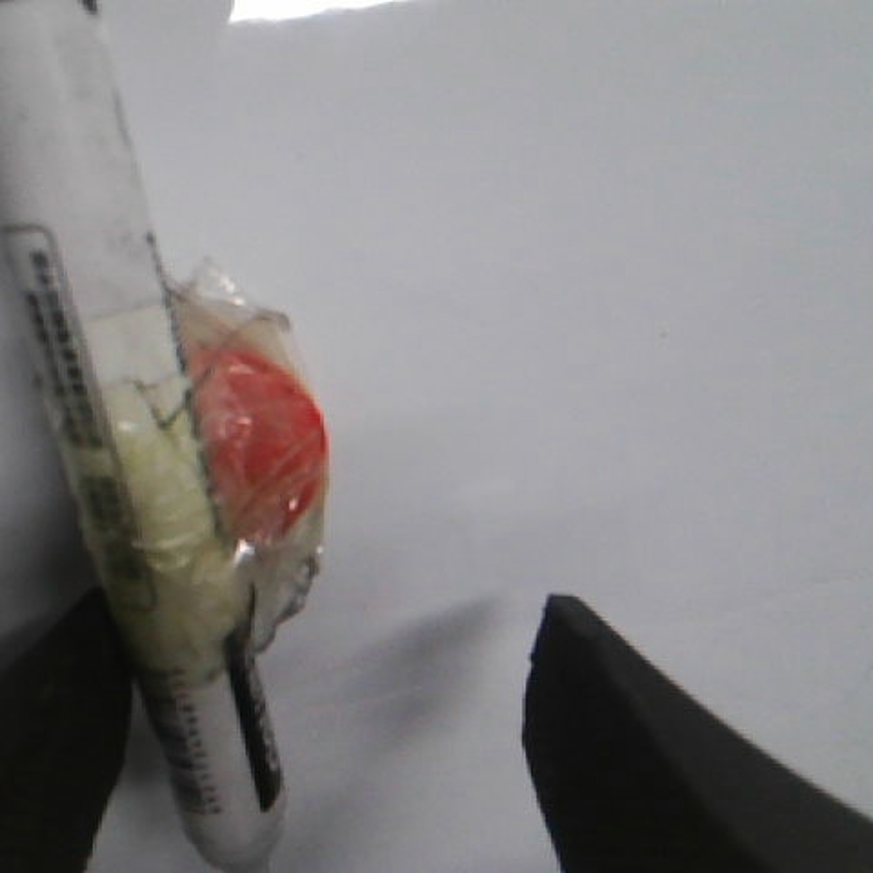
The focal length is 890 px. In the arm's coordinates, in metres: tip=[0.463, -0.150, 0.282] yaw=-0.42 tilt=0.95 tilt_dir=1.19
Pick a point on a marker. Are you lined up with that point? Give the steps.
Marker: pixel (119, 353)
Spot straight below the gripper: (335, 713)
Offset right in the picture ~ -0.021 m
Offset up in the picture ~ 0.016 m
Picture right, in the arm's axes = (cos(yaw), sin(yaw)) = (cos(-0.42), sin(-0.42)) = (0.913, -0.408)
Picture up, in the arm's axes = (-sin(yaw), cos(yaw)) = (0.408, 0.913)
Move = offset right * picture right + offset up * picture up = -0.021 * (0.913, -0.408) + 0.016 * (0.408, 0.913) = (-0.013, 0.023) m
Target = tip + move = (0.463, -0.150) + (-0.013, 0.023) = (0.450, -0.127) m
Distance to move = sqrt((-0.013)**2 + 0.023**2) = 0.026 m
Lined up (within 0.02 m)? 0.026 >= 0.02, so no
